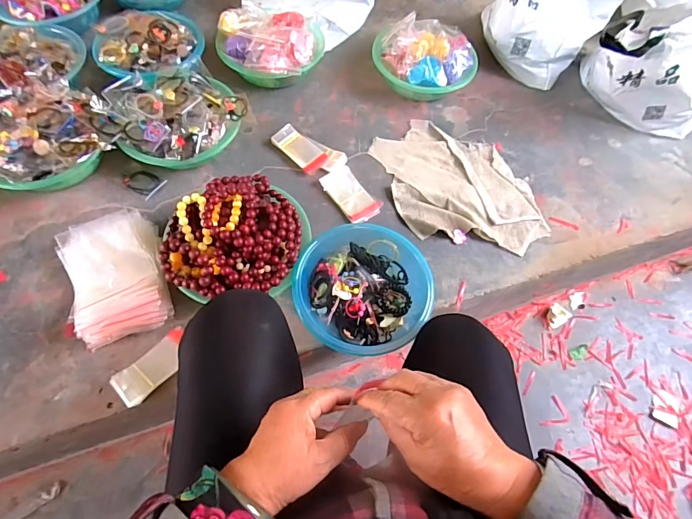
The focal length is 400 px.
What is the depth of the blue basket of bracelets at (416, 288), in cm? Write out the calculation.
Opposite edges: (291, 289), (434, 289)
True size ≈ 24.1 cm
Size in the image = 434 − 291 = 143 px
Depth = focal length × true size / size in the image = 400 × 24.1 / 143 = 67.4 cm
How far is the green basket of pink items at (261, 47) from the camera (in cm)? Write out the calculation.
Opposite edges: (215, 47), (324, 47)
True size ≈ 24.6 cm
Size in the image = 324 − 215 = 109 px
Depth = focal length × true size / size in the image = 400 × 24.6 / 109 = 90.3 cm
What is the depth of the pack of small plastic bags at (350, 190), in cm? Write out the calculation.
Opposite edges: (331, 169), (371, 218)
True size ≈ 12.6 cm
Size in the image = √((371 − 331)² + (218 − 169)²) = 63 px
Depth = focal length × true size / size in the image = 400 × 12.6 / 63 = 80.0 cm
